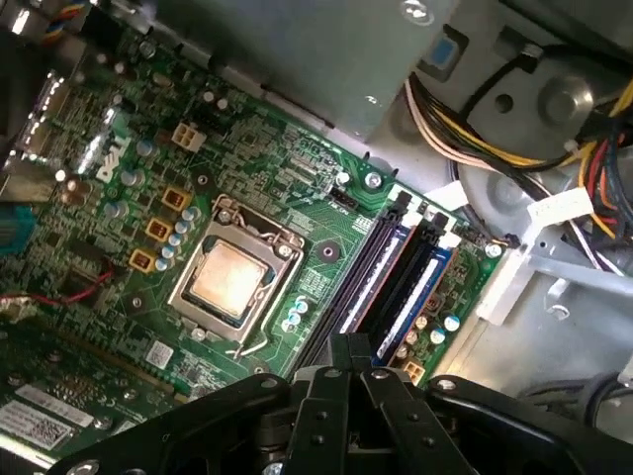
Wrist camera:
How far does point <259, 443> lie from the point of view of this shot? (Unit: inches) Around 4.1 inches.
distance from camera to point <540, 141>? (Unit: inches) Roughly 8.2 inches.
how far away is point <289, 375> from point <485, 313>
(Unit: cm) Roughly 11.2 centimetres.
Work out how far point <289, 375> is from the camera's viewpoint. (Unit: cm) Estimated at 20.6 centimetres.
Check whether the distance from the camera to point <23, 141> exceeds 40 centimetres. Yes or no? no
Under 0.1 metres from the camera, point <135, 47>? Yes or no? no
